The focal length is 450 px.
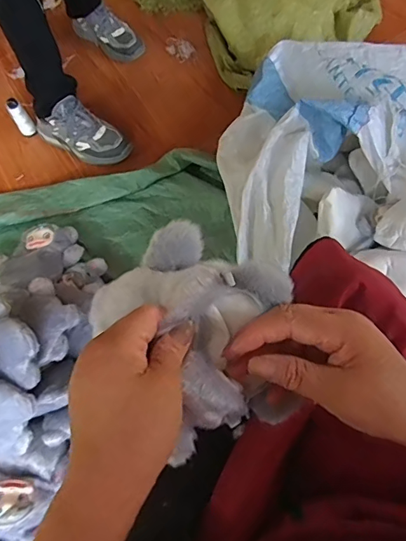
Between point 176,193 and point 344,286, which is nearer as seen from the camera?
point 344,286

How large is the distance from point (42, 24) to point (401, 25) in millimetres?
926

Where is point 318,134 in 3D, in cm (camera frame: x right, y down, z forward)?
(19.6, -23.3, 74.6)

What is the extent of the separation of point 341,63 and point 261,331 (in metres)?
0.662

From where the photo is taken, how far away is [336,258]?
51.7 cm

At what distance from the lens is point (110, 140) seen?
105.0 cm

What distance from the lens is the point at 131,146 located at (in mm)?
1086

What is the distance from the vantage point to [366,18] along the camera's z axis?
1116 mm

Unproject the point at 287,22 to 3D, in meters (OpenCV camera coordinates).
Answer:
(0.205, -0.602, 1.035)

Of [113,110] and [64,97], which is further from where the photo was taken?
[113,110]

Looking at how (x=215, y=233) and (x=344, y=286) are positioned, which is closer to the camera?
(x=344, y=286)

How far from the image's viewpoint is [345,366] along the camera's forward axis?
296mm

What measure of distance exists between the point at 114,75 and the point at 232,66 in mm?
319

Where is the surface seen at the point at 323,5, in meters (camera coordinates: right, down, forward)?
(0.298, -0.659, 1.053)

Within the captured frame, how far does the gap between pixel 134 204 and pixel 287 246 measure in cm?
42.1

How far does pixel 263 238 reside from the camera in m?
0.770

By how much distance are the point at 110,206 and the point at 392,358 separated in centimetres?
82.8

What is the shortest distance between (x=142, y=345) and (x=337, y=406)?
13.1 cm

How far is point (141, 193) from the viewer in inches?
40.58

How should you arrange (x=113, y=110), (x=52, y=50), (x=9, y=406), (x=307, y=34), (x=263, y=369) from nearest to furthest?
(x=263, y=369) < (x=9, y=406) < (x=52, y=50) < (x=307, y=34) < (x=113, y=110)

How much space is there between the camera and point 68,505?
0.270 meters

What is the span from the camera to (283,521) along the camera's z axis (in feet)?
1.275

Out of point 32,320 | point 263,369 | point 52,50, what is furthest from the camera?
point 52,50
